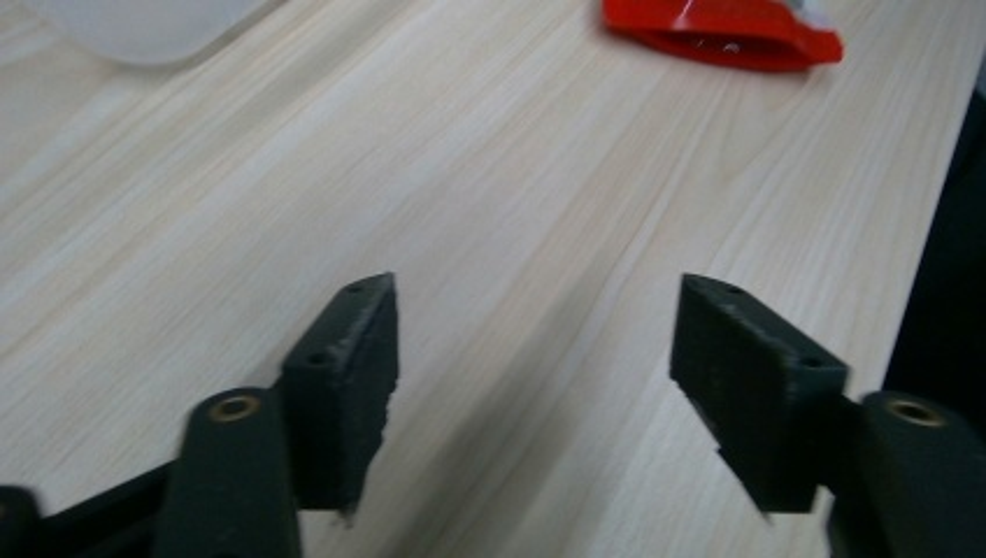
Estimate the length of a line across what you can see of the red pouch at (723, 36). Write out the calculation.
True size ≈ 7.6 cm
Endpoints: (631, 36), (836, 36)
Size in the image = 836 - 631 = 205 px
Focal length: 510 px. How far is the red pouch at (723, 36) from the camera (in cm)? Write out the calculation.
Depth = focal length × true size / size in the image = 510 × 7.6 / 205 = 18.9 cm
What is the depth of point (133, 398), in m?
0.119
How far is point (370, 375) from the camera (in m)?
0.079
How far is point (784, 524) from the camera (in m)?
0.129
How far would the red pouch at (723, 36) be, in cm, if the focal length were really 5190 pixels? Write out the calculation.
Depth = focal length × true size / size in the image = 5190 × 7.6 / 205 = 192.4 cm
